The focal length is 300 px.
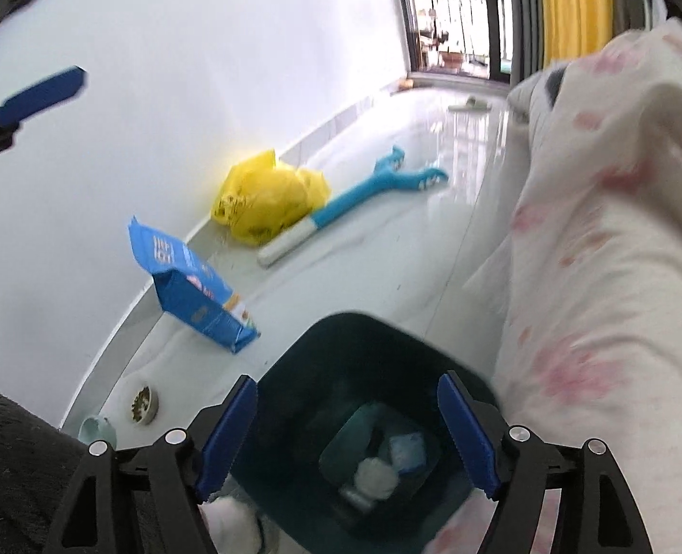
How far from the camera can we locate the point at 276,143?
99.6 cm

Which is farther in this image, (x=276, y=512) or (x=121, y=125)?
(x=121, y=125)

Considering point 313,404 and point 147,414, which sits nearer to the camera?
point 313,404

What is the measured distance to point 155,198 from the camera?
0.68 meters

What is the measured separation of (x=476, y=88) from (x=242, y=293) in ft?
6.07

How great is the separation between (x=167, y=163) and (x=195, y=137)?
0.12 meters

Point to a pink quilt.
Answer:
[612, 262]

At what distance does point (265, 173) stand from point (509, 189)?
29.68 inches

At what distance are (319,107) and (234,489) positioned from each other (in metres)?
1.33

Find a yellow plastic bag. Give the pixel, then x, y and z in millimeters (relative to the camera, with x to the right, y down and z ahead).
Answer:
(266,199), at (-199, -209, 762)

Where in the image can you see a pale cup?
[99, 430]

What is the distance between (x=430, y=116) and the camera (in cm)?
126.3

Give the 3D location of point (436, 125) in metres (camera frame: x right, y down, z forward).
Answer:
(0.432, -0.706, 1.186)

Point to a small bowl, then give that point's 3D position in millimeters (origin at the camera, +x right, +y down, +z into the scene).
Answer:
(144, 403), at (-506, 312, 580)

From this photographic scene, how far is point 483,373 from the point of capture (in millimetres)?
492

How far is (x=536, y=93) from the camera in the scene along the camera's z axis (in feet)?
2.09

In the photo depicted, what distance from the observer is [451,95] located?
1.48m

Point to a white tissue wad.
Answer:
[374, 475]

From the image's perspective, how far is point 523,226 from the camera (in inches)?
9.37

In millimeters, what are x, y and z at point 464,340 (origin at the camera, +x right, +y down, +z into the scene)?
(246, 125, 545)

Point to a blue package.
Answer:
[190, 281]

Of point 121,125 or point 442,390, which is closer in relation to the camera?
point 442,390

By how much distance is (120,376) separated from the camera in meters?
0.66
